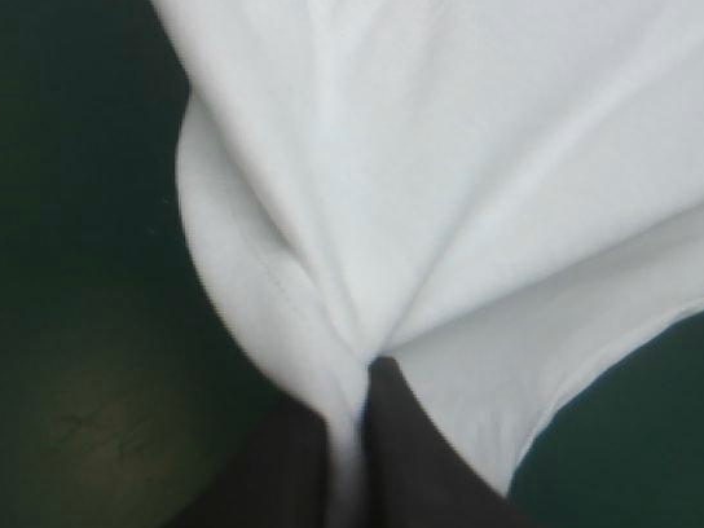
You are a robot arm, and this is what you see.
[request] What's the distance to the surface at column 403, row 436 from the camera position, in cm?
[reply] 8.8 centimetres.
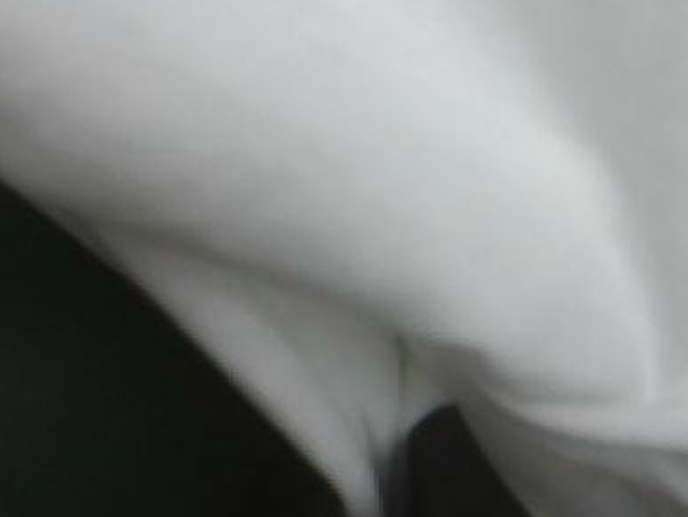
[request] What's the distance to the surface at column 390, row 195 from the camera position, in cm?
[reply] 9.9 centimetres.
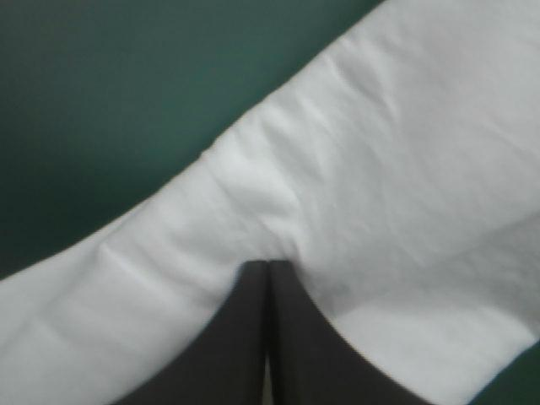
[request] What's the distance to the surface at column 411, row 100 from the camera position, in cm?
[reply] 13.2 centimetres.
